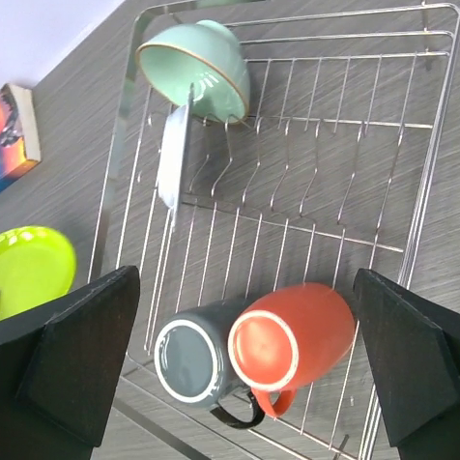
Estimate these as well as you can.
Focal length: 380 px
The orange mug @ x=290, y=338 is to the right of the end effector, true?

Yes

Find the depth of the dish rack @ x=309, y=191. Use centimetres.

Around 39.7 cm

Give the lateral move that would center the gripper on the dish rack @ x=309, y=191. Use centimetres.

Right 6.2 cm

